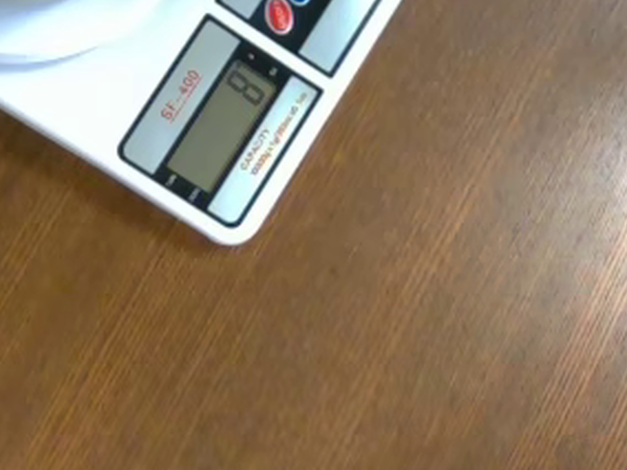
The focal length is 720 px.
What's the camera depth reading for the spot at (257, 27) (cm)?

28.9 cm

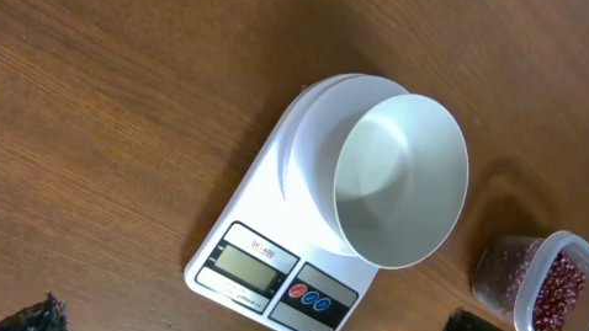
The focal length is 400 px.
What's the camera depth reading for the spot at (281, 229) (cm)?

30.6 cm

